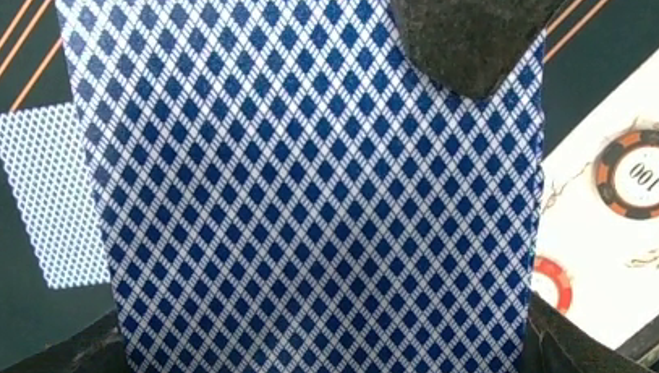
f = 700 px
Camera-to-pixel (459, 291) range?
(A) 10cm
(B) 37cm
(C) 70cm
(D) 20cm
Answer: A
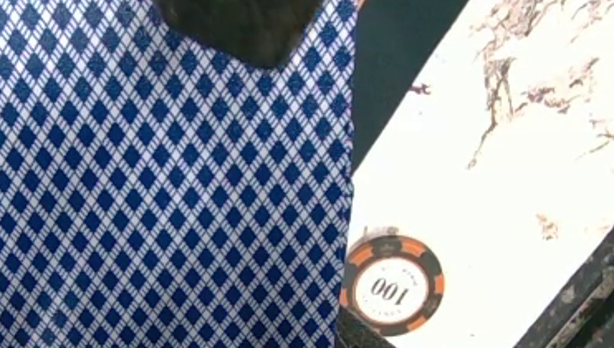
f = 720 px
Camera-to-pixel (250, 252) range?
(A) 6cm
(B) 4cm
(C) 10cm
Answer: C
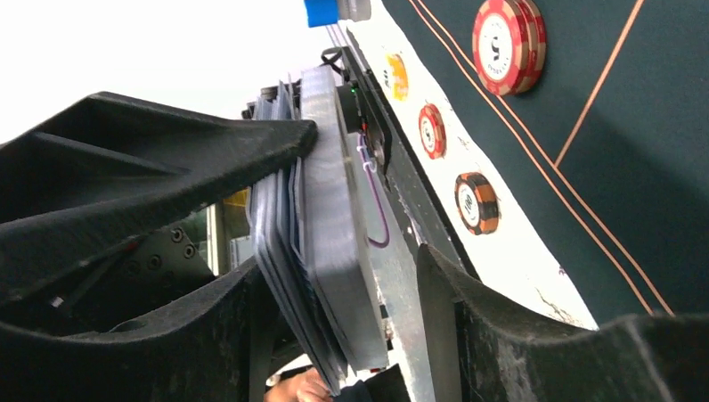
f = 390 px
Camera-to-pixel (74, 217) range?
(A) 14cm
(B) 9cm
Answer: B
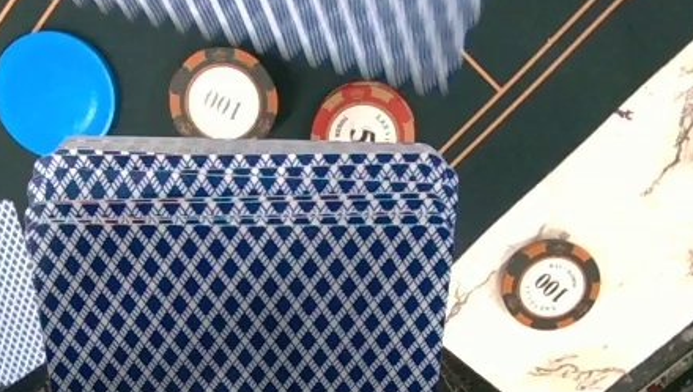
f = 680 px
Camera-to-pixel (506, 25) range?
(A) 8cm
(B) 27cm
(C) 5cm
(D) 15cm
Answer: B
